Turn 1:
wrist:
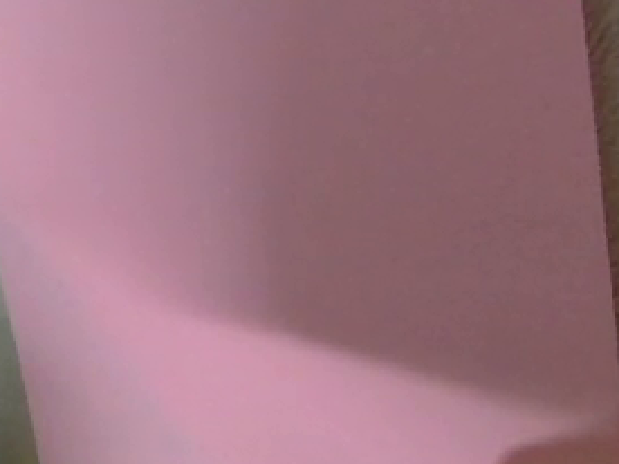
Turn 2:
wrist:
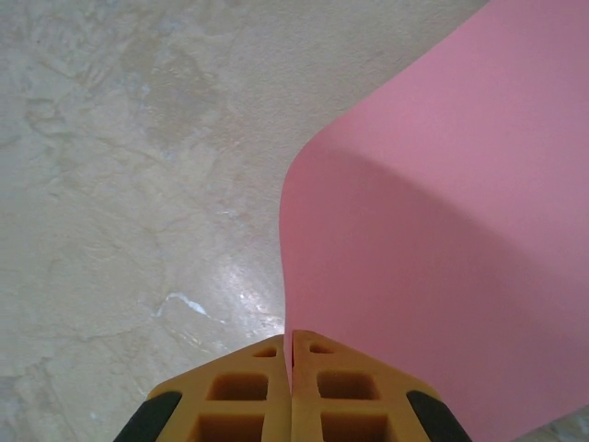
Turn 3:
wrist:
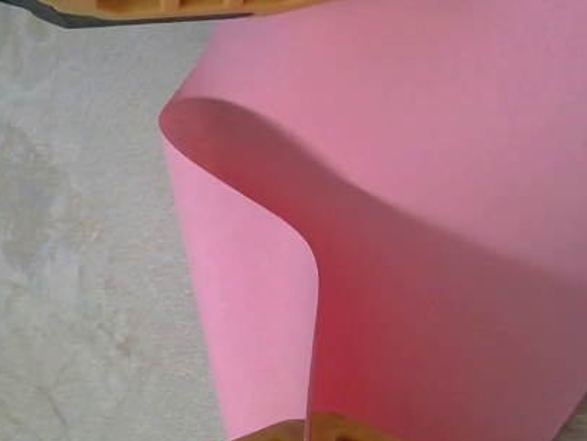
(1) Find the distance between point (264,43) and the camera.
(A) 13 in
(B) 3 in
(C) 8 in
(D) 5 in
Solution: D
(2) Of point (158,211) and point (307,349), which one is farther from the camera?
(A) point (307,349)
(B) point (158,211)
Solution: B
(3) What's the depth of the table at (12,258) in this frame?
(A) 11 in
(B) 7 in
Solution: B
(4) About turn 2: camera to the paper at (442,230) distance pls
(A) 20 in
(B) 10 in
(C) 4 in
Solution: C
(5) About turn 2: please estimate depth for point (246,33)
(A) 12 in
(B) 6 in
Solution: B
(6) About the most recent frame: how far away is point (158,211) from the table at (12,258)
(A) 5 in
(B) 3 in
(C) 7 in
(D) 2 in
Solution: B
